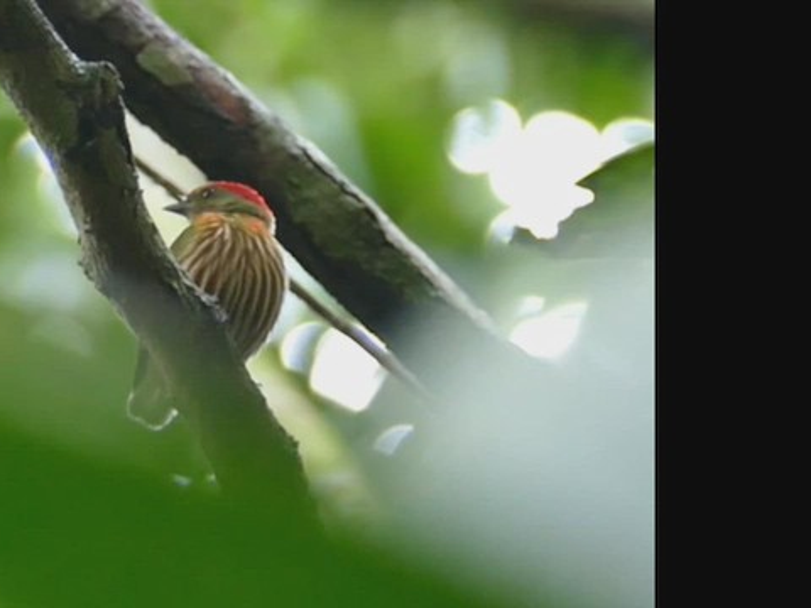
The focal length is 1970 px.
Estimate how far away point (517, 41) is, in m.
0.749
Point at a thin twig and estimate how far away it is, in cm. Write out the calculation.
Position in the image: (315, 304)
Endpoints: (136, 159), (433, 399)
Apparent size = sqrt((433 - 136)^2 + (399 - 159)^2) = 382 px
Physical size ≈ 13.5 cm
Distance from the camera = focal length * physical size / apparent size = 1970 * 13.5 / 382 = 69.6 cm
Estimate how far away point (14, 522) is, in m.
0.319
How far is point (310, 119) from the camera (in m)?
0.757
